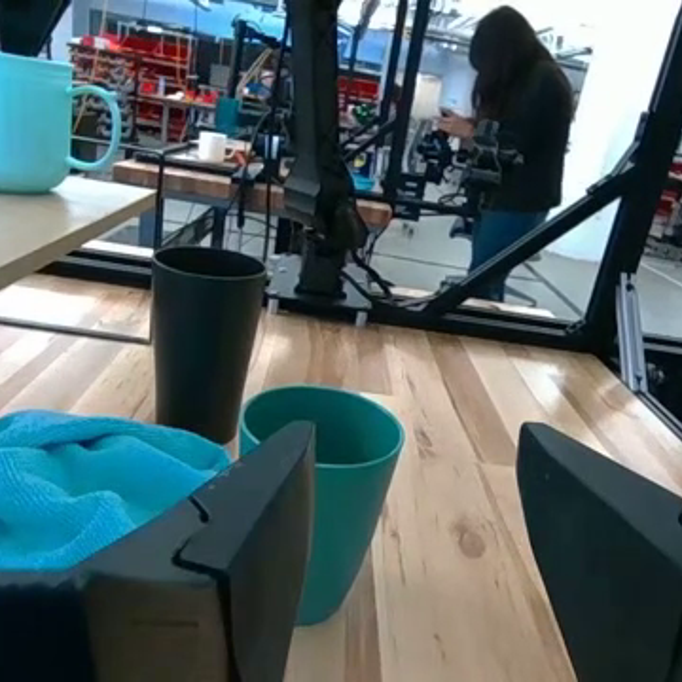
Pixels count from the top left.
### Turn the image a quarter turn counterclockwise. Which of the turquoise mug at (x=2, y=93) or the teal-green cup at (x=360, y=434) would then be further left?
the turquoise mug

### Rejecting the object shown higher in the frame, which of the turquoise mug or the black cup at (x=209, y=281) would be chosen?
the black cup

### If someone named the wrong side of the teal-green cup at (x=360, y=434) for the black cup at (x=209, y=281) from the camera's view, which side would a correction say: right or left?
left

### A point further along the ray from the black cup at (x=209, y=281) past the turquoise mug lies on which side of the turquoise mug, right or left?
left

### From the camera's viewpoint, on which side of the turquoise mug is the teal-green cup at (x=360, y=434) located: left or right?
right

